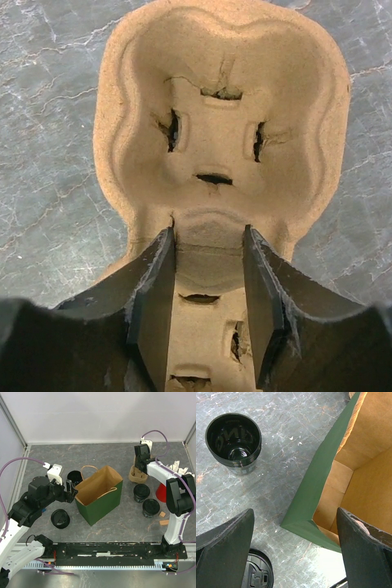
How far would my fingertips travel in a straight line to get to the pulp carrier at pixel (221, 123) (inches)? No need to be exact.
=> 3 in.
